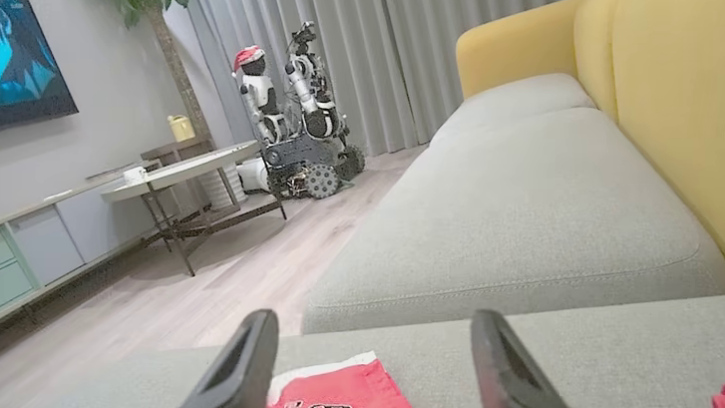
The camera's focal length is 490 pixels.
Pick the nearer of the spot at x=98, y=26 and the spot at x=579, y=282.
=> the spot at x=579, y=282
How far off is the spot at x=659, y=335 from whoever took this picture?
=> 1.2 feet
Say whether the spot at x=606, y=159 is located less than 7 feet from the camera that shot this. Write 1 for yes and 0 for no.
=> 1
Determine whether the spot at x=362, y=187 is positioned at a distance of less than 23 feet from the camera. Write 1 for yes and 0 for no.
=> 1
Which is more close to camera, the spot at x=595, y=118 or the spot at x=437, y=68?
=> the spot at x=595, y=118
